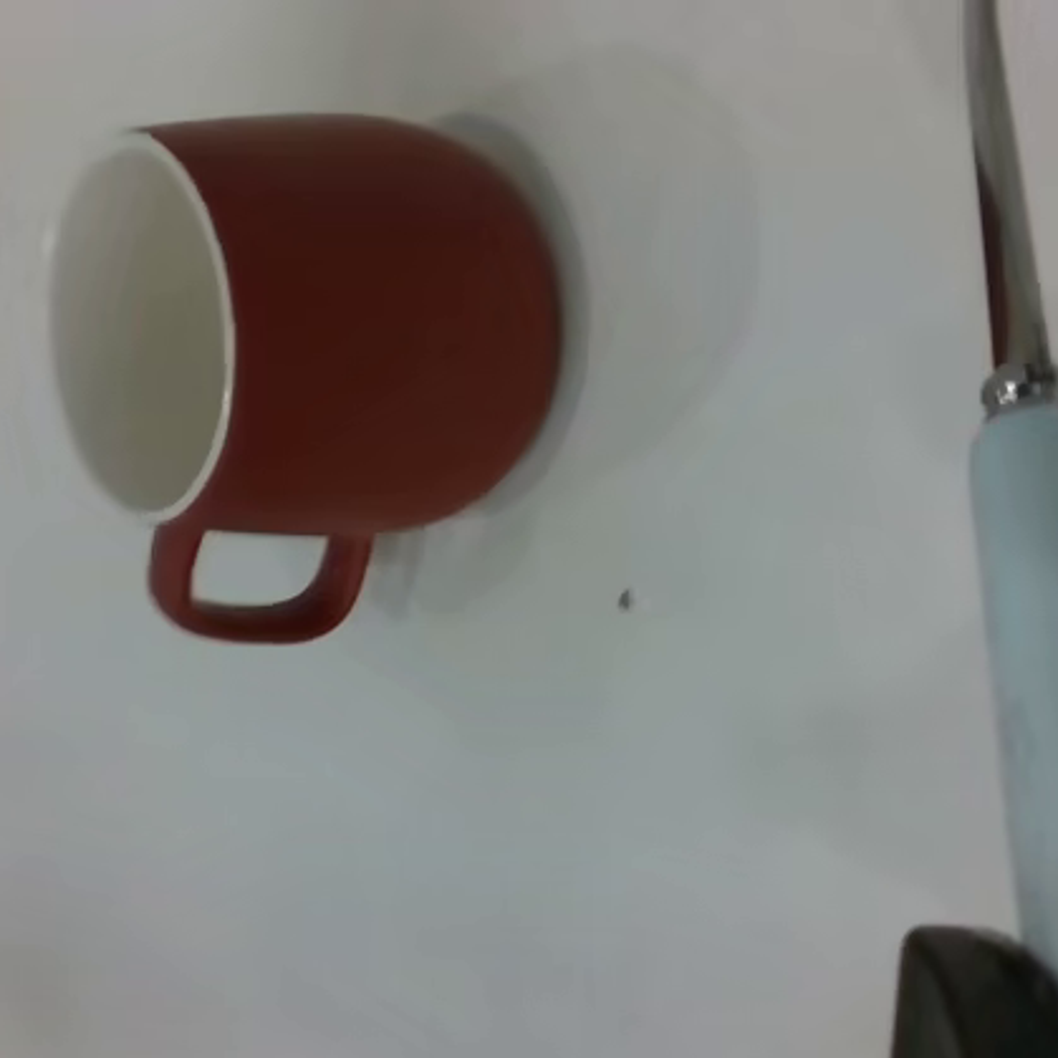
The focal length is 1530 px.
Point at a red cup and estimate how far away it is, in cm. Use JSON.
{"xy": [304, 309], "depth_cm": 29.4}
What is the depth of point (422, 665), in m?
0.40
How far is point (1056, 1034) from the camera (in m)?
0.10
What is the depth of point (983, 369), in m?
0.27
